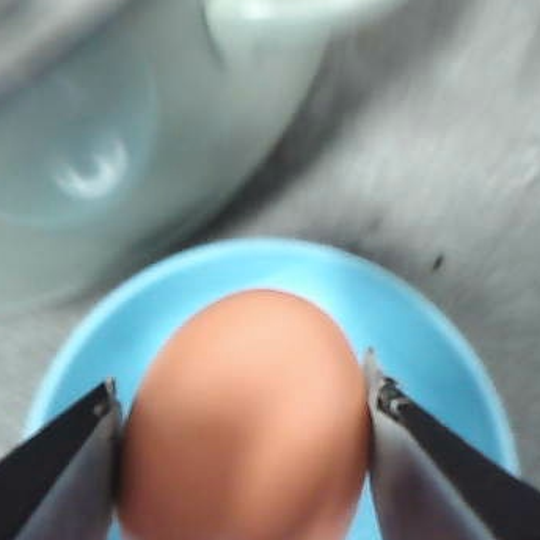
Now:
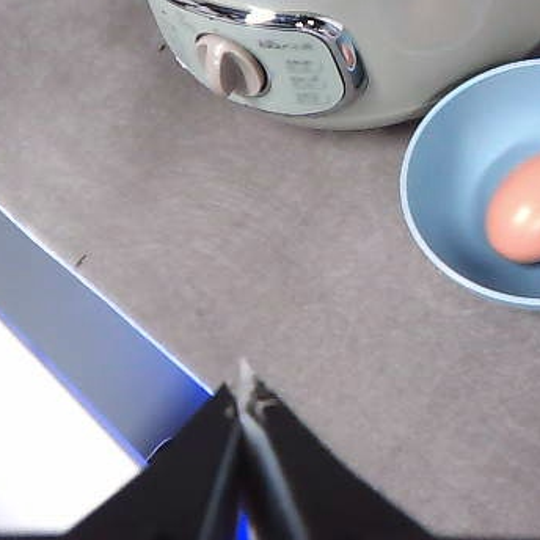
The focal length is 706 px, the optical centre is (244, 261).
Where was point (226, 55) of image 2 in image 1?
out of view
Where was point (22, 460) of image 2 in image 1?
out of view
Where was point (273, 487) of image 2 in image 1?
on the gripper
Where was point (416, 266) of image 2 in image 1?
hidden
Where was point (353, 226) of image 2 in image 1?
out of view
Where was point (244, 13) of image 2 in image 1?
out of view
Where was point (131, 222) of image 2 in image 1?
out of view
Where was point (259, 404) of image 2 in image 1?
on the gripper
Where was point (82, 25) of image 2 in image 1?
out of view
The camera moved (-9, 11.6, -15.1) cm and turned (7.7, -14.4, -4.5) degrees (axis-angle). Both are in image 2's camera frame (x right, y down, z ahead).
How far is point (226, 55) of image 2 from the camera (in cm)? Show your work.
Match in image 1: out of view, so can't triangulate
Estimated depth ~ 32.4 cm
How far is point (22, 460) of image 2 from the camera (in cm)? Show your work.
Match in image 1: out of view, so can't triangulate
Estimated depth ~ 41.2 cm
